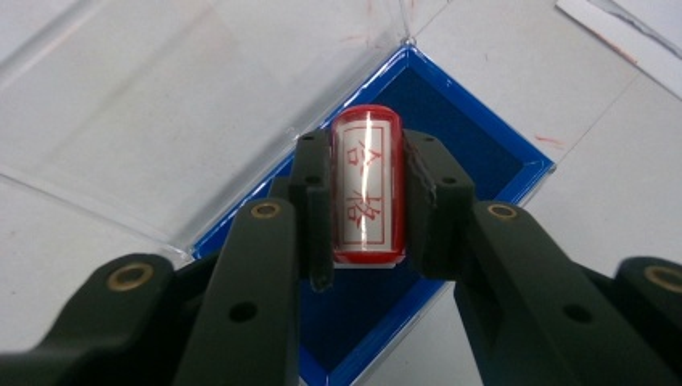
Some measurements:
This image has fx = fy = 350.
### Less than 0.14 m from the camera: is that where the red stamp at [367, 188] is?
Yes.

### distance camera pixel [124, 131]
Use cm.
17.3 cm.

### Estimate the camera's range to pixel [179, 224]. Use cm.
16.3 cm.

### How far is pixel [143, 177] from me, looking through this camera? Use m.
0.168 m.

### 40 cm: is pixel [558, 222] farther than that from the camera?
No.

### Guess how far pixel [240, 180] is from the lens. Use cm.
16.6 cm.

